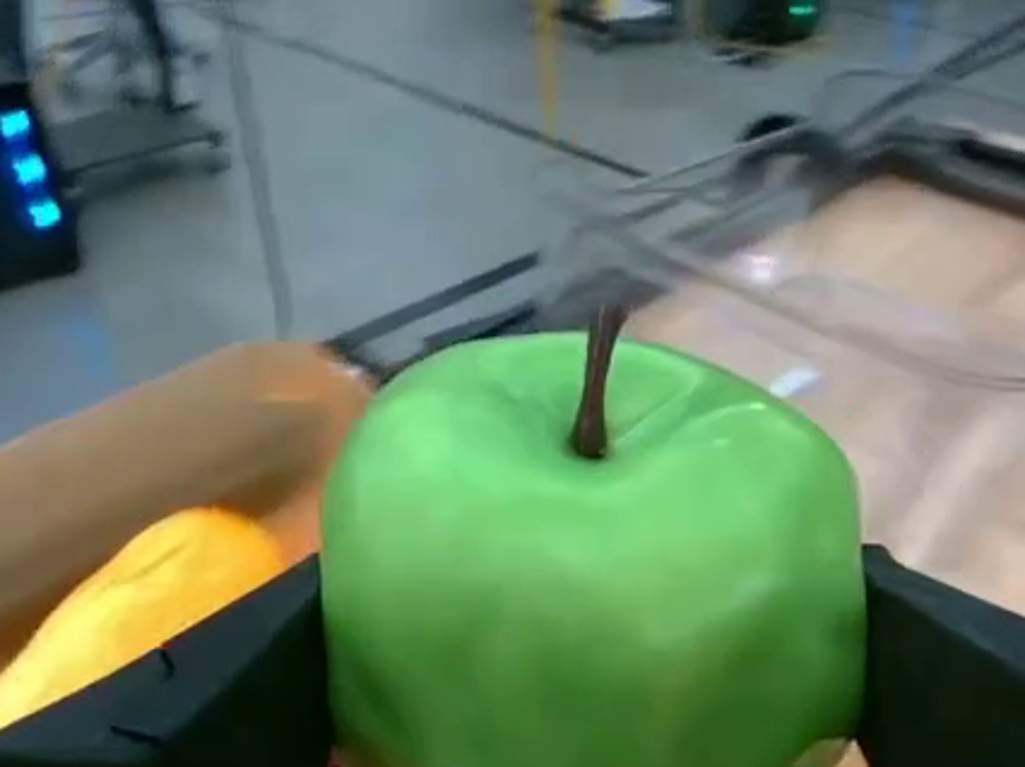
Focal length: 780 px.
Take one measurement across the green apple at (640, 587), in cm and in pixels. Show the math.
True size ≈ 6.0 cm
Endpoints: (323, 587), (862, 587)
Size in pixels = 862 - 323 = 539 px
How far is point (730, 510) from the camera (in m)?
0.082
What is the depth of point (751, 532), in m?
0.080
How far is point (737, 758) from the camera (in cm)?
8.0
